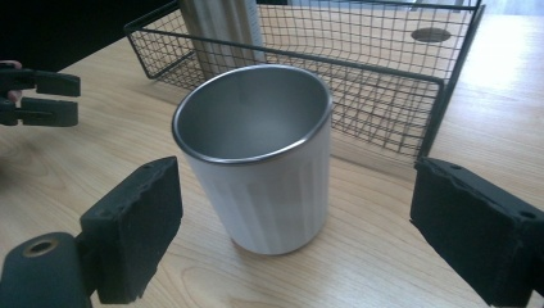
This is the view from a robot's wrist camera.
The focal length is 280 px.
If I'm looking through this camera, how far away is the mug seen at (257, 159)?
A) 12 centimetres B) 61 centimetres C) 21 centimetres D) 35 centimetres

A

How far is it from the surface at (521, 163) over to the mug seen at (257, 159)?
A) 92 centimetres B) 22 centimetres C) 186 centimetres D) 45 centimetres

B

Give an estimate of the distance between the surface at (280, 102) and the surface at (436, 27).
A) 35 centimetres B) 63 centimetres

A

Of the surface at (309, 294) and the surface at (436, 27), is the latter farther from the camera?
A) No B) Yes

B

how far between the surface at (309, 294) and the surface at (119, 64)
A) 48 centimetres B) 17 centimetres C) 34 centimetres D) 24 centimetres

A

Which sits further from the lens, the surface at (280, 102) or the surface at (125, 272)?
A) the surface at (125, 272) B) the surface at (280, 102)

B

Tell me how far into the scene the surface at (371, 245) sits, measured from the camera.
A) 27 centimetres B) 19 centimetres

B

